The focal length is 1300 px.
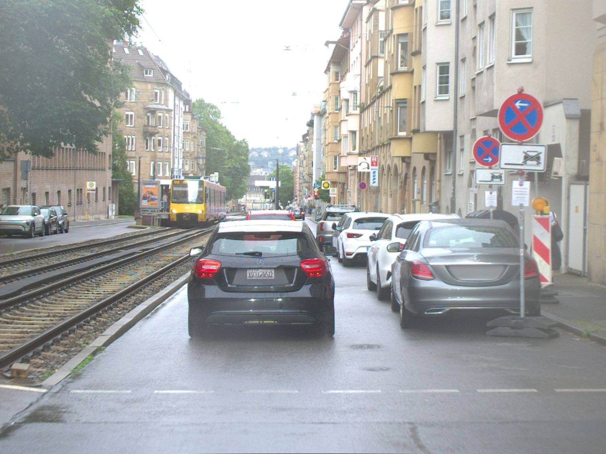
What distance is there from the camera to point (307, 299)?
48.6ft

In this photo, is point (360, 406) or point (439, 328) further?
point (439, 328)

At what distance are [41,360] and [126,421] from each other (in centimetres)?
483

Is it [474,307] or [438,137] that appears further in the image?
[438,137]

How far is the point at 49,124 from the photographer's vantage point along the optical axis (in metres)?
52.6

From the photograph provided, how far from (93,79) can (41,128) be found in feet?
9.47

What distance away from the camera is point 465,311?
15915mm

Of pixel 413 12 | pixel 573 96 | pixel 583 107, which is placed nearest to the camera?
pixel 583 107

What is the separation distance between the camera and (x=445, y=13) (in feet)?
156

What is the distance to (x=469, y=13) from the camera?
46.6 meters

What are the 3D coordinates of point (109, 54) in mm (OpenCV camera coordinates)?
(-7692, -6836, 51593)

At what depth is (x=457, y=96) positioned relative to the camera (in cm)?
4726

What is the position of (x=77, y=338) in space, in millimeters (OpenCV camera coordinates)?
(-2858, 1404, 16469)

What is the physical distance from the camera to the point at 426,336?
52.1ft

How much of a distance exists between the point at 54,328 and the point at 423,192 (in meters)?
46.0

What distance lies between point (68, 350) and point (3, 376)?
8.37ft

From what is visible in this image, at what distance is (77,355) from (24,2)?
21998mm

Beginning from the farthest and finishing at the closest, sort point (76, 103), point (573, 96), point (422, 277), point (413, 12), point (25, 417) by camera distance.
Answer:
point (413, 12), point (76, 103), point (573, 96), point (422, 277), point (25, 417)

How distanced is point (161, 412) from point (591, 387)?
389cm

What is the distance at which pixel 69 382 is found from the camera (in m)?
11.7

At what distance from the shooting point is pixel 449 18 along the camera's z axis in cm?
4739

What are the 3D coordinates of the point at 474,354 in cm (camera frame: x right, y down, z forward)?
(185, 138, 1410)
